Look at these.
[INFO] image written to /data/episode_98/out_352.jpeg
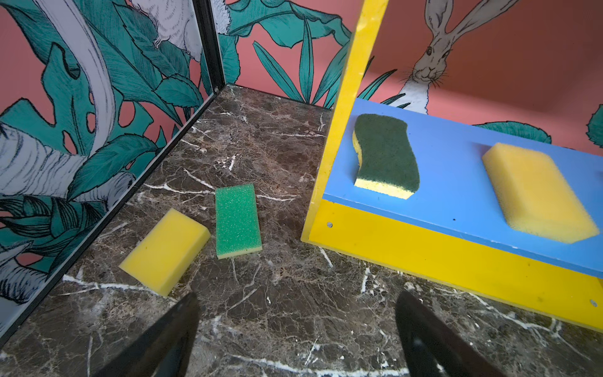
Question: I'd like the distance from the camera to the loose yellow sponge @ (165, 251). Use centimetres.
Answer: 30.4 centimetres

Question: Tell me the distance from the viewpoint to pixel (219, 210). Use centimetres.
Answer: 35.8 centimetres

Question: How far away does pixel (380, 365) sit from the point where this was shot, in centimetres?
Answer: 27.6 centimetres

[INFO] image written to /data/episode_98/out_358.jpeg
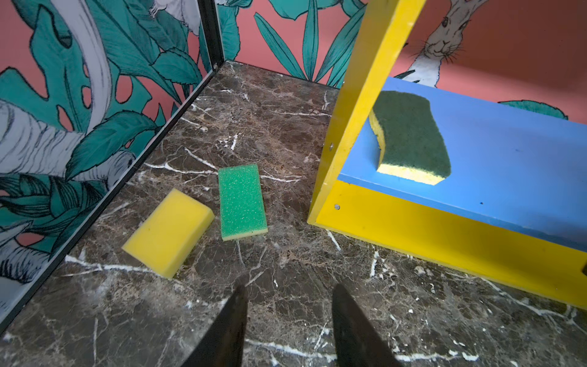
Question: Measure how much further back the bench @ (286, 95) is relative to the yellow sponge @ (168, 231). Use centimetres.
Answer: 22.5 centimetres

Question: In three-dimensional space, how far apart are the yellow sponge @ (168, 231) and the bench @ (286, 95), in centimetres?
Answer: 38.0 centimetres

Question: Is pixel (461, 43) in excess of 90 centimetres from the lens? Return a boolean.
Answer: false

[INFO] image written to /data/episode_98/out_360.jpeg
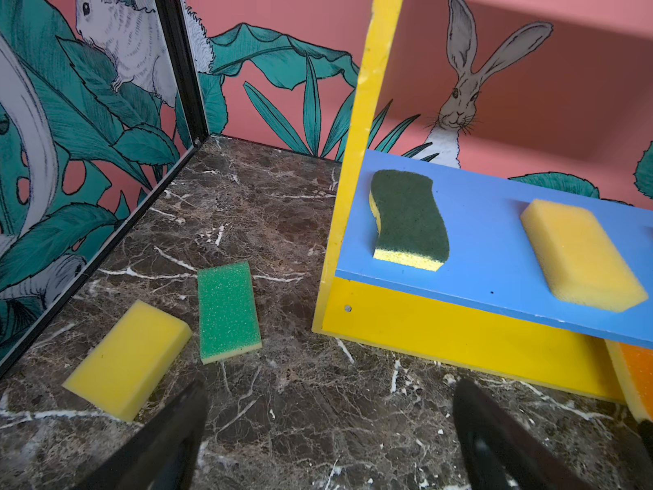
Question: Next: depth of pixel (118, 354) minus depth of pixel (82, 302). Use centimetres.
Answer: -5.8 centimetres

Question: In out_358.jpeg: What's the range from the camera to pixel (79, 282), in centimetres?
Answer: 27.3 centimetres

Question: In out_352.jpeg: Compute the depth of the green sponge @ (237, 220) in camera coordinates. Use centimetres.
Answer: 35.1 centimetres

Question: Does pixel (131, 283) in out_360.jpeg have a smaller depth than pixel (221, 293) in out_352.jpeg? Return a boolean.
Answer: false

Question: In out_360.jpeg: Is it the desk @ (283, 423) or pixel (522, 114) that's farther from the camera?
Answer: pixel (522, 114)

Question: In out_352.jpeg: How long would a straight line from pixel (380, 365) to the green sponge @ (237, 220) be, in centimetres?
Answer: 27.5 centimetres

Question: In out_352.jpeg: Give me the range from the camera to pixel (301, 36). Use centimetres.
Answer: 50.3 centimetres

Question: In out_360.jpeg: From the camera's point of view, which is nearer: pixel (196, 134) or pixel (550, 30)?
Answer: pixel (550, 30)

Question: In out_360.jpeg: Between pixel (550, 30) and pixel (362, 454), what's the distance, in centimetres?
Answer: 61.5 centimetres

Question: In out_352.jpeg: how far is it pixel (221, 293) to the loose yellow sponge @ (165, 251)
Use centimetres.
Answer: 9.8 centimetres

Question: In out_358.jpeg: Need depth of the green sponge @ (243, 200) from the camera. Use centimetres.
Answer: 33.1 centimetres

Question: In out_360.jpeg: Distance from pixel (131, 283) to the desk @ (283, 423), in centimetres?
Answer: 26.7 centimetres

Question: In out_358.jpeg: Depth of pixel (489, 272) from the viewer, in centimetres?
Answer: 31.4 centimetres

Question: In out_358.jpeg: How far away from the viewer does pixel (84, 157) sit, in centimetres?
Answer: 33.0 centimetres

